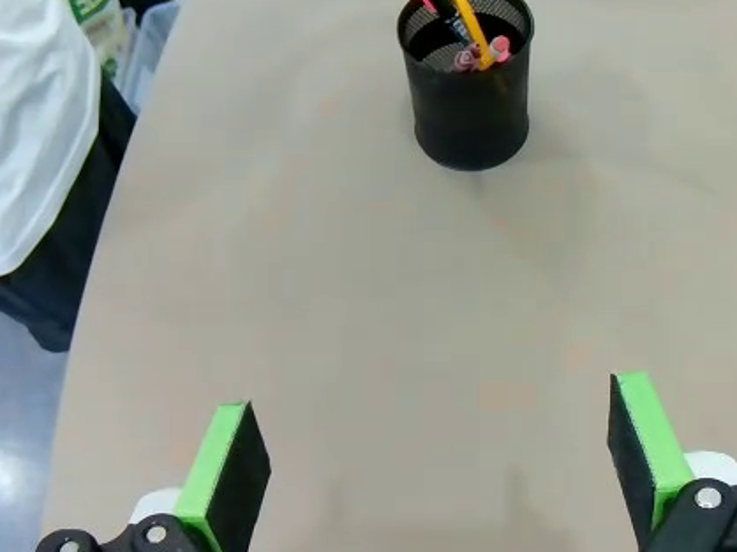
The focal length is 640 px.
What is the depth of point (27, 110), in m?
0.543
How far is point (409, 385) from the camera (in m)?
0.374
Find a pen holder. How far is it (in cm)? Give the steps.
Position in the image: (471, 115)
Edge pixels: (410, 86), (528, 65)
Size in the image = sqrt((528 - 410)**2 + (86 - 65)**2) = 120 px
Real size ~ 7.2 cm
Depth = focal length * real size / size in the image = 640 * 7.2 / 120 = 38.4 cm
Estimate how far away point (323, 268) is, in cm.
41.6
